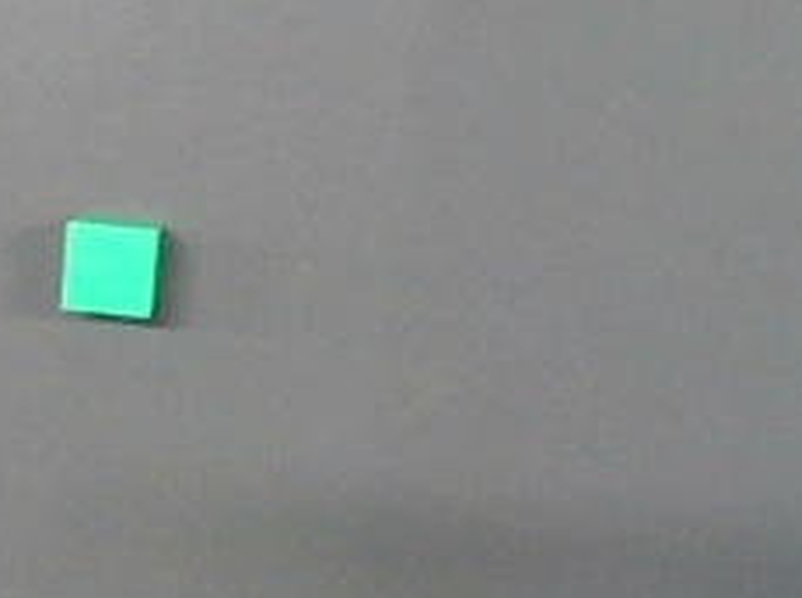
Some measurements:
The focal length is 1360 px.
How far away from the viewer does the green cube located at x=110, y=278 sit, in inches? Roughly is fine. 21 in
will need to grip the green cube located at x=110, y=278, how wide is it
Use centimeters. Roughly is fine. 4 cm
